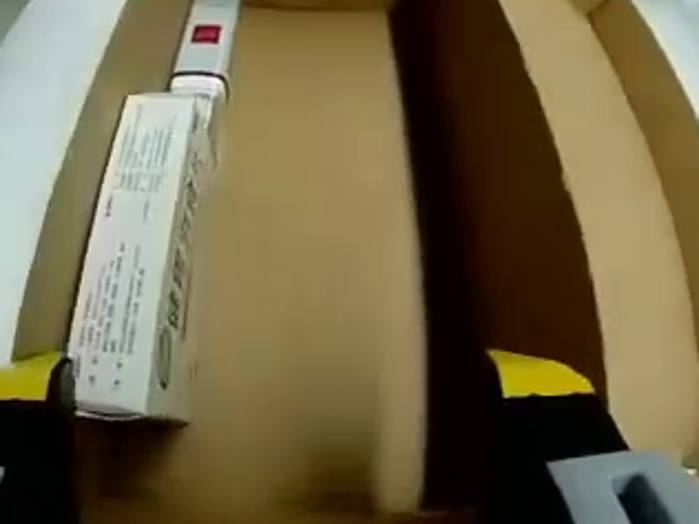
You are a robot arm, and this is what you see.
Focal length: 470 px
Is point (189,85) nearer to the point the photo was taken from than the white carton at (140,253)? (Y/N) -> N
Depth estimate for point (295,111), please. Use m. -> 0.234 m
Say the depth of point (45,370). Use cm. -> 9.4 cm
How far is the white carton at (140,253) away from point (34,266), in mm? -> 35 mm
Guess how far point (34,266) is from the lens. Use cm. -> 10.6 cm
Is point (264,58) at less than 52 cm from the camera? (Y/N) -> Y
